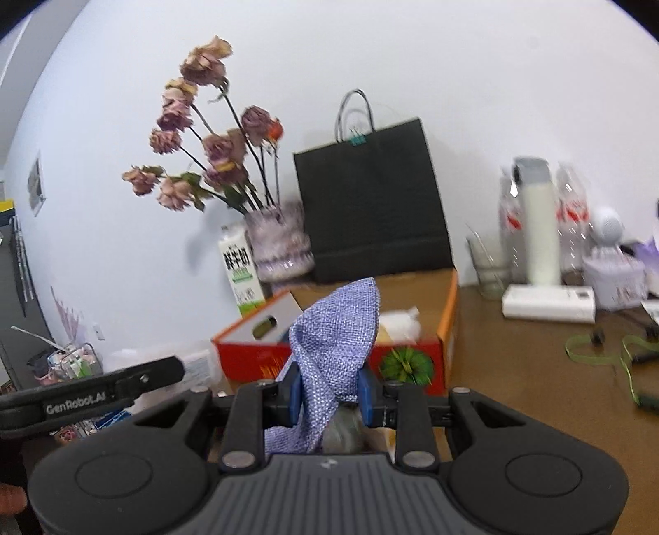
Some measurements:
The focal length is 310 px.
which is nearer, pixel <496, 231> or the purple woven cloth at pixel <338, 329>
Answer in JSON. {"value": "purple woven cloth at pixel <338, 329>"}
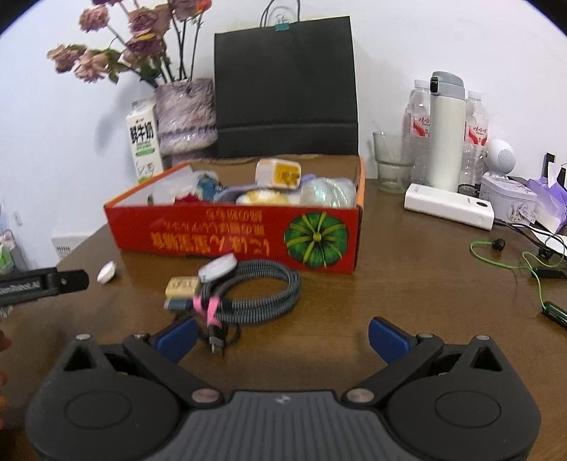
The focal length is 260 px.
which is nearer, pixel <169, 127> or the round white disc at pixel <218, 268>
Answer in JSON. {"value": "round white disc at pixel <218, 268>"}
